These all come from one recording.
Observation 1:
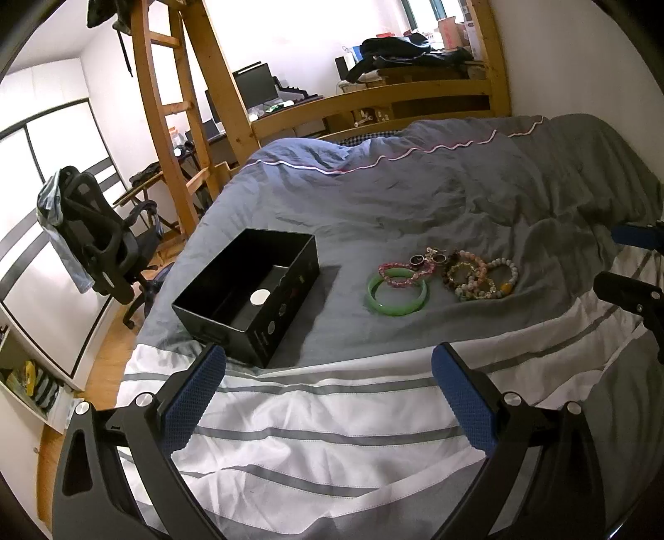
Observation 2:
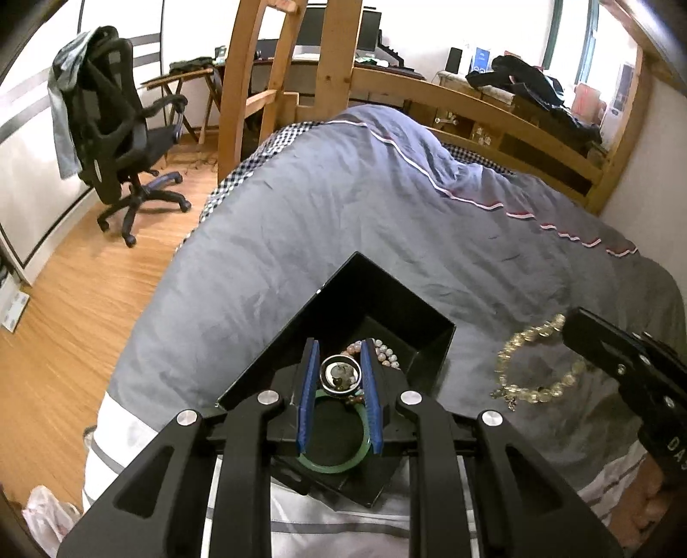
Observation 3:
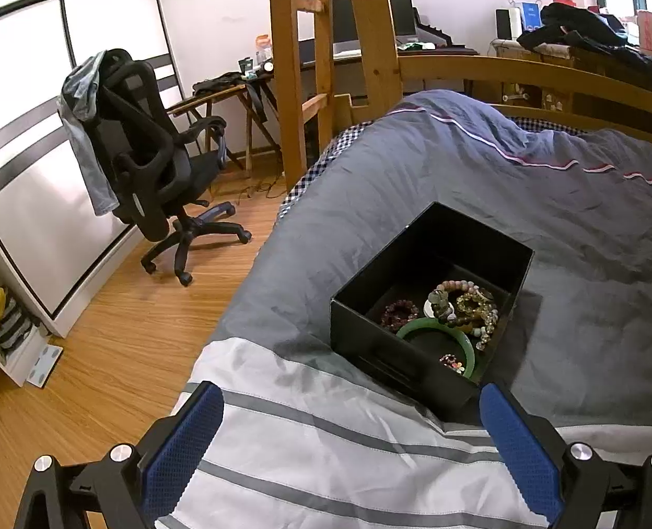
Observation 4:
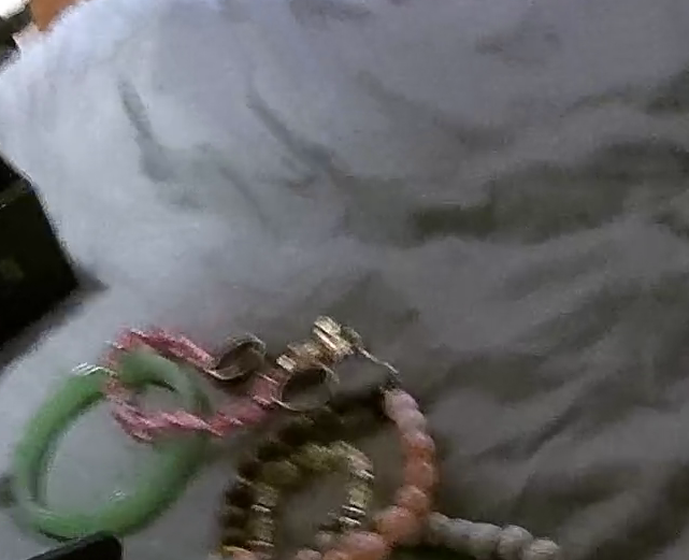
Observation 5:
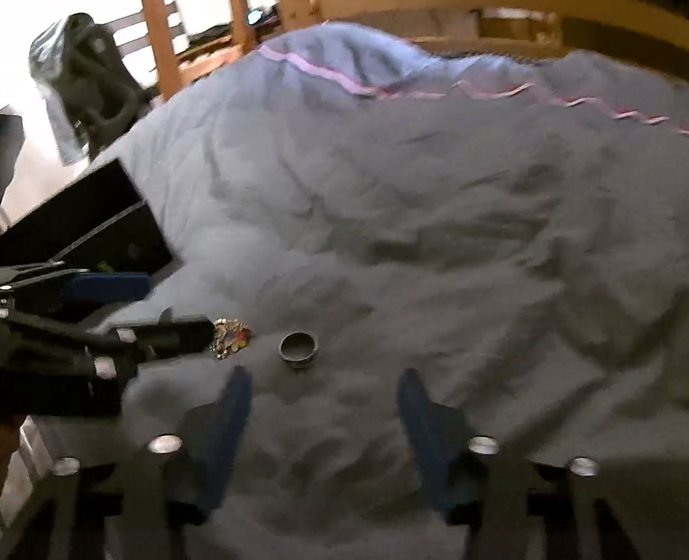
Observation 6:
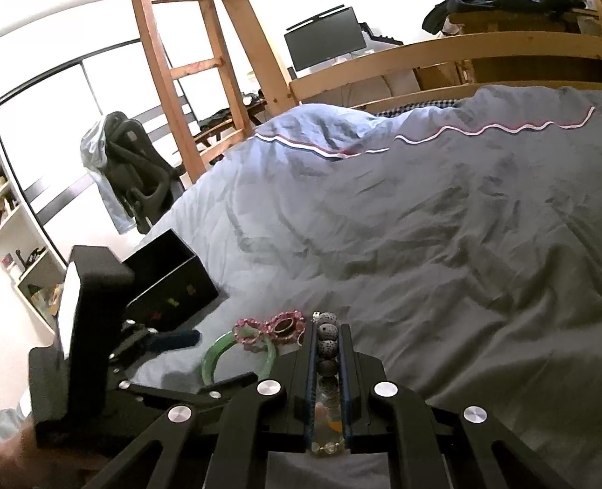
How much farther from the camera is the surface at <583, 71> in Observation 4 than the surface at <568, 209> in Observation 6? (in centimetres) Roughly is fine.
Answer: 12
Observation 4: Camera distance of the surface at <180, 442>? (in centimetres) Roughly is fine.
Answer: 20
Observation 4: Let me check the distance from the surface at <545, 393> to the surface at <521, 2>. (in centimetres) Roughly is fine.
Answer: 30
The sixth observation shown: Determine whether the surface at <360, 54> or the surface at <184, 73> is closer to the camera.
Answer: surface at <184, 73>
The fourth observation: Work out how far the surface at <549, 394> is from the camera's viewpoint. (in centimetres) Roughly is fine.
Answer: 16
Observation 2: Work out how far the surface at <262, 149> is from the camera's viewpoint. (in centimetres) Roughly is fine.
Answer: 58
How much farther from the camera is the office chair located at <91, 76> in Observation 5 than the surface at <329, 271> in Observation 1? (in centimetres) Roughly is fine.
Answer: 58
